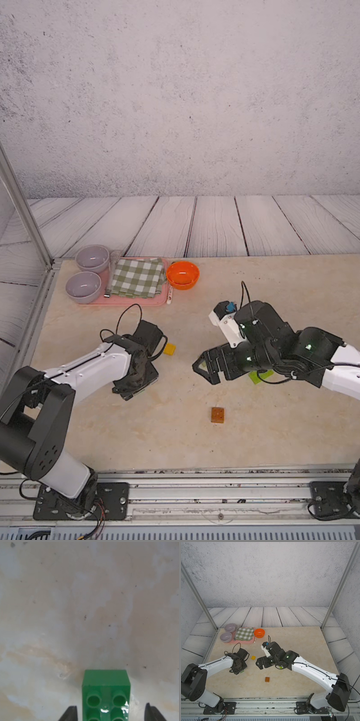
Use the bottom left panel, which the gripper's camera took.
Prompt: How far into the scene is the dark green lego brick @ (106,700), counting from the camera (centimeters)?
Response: 9.2 cm

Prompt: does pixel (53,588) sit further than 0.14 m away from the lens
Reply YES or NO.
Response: NO

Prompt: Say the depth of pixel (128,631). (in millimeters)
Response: 99 mm

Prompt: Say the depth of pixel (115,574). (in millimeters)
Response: 91 mm

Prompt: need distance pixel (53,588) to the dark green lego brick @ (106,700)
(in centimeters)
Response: 7.6 cm

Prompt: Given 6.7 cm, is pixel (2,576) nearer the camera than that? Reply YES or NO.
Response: NO

